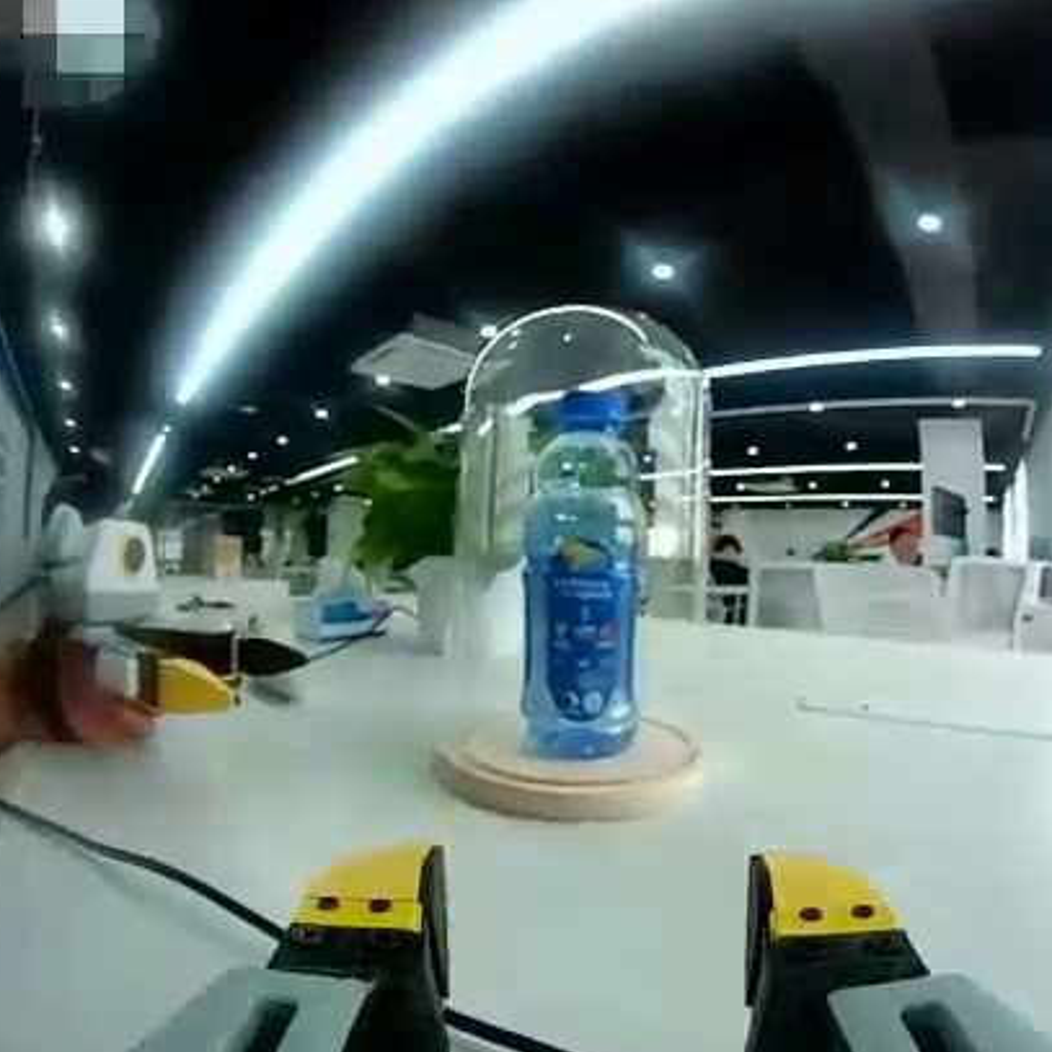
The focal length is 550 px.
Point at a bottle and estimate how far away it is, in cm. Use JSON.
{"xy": [582, 538], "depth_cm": 28.5}
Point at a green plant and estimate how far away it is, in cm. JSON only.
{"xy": [404, 474], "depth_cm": 54.6}
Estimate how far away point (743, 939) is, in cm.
15.3
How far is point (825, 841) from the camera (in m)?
0.221
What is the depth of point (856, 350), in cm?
341.8
